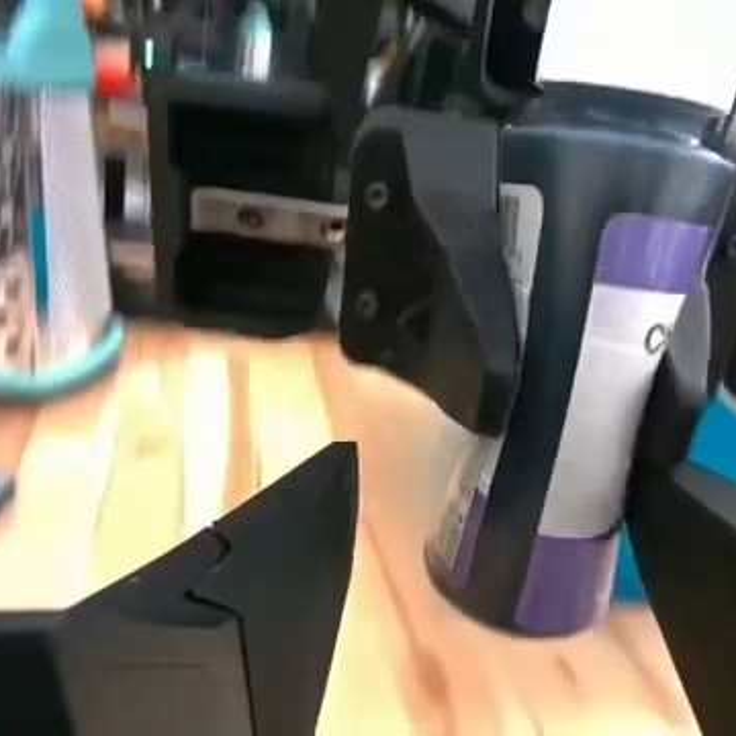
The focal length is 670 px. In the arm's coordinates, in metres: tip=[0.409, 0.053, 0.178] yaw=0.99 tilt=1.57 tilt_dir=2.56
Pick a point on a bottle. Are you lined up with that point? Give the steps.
Bottle: at (616, 174)
Going straight down, the gripper lands at: (506, 476)
Gap right in the picture ≈ 0.005 m
Gap up in the picture ≈ -0.005 m (measured parallel to the ground, though from here the point appears above the landing spot)
Picture right, in the arm's axes = (cos(yaw), sin(yaw)) = (cos(0.99), sin(0.99)) = (0.549, 0.836)
Picture up, in the arm's axes = (-sin(yaw), cos(yaw)) = (-0.836, 0.549)
Move = gap right × picture right + gap up × picture up = 0.005 × (0.549, 0.836) + (-0.005) × (-0.836, 0.549) = (0.007, 0.001) m
New position = tip + move = (0.409, 0.053) + (0.007, 0.001) = (0.416, 0.054) m
Distance to move = √(0.007² + 0.001²) = 0.007 m
Lined up (within 0.02 m)? 0.007 < 0.02, so yes
